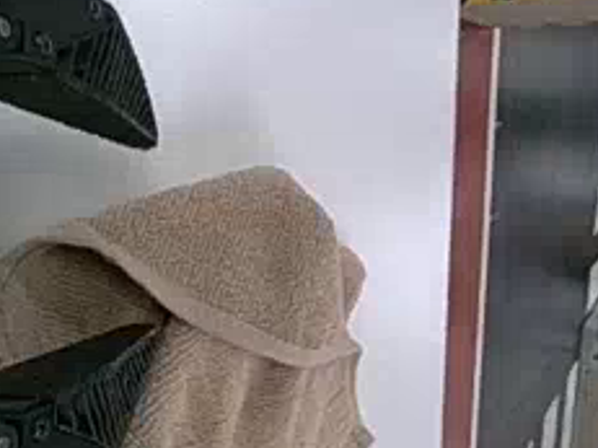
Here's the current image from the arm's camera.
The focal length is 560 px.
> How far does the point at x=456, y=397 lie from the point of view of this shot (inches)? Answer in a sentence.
The distance from the camera to the point at x=456, y=397 is 116.7 inches.
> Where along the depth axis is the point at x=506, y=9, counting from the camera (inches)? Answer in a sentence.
The range from the camera to the point at x=506, y=9 is 85.1 inches.
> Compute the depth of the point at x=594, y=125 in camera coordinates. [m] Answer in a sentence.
From where the picture was taken, the point at x=594, y=125 is about 5.382 metres away.
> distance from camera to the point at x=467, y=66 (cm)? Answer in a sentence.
In this image, the depth of the point at x=467, y=66 is roughly 256.6 centimetres.
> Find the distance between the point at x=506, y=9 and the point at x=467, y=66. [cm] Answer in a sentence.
The point at x=506, y=9 and the point at x=467, y=66 are 42.2 centimetres apart.
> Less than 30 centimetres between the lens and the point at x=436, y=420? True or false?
false
